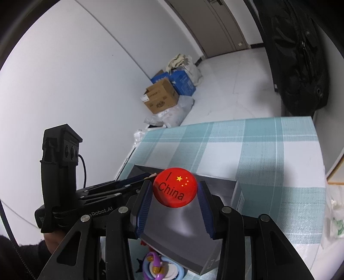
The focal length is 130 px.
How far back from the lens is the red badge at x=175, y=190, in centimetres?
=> 11.6 cm.
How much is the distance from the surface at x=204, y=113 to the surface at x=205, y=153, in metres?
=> 0.873 m.
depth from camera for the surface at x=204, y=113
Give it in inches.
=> 41.0 in.
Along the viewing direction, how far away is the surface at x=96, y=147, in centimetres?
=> 91.0 cm.
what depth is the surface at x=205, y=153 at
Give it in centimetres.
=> 24.3 cm.
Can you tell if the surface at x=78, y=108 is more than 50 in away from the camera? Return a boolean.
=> False
